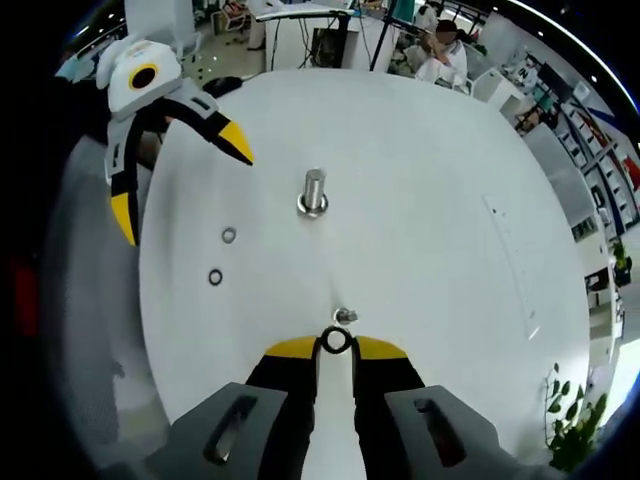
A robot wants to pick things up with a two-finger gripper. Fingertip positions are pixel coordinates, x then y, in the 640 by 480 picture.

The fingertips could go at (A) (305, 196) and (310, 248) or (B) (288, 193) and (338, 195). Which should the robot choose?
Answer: B

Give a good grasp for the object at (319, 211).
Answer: [[294, 194], [332, 194]]

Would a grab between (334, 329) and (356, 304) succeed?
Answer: No

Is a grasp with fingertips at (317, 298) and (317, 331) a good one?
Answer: No

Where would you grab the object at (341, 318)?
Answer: [[345, 299], [345, 333]]

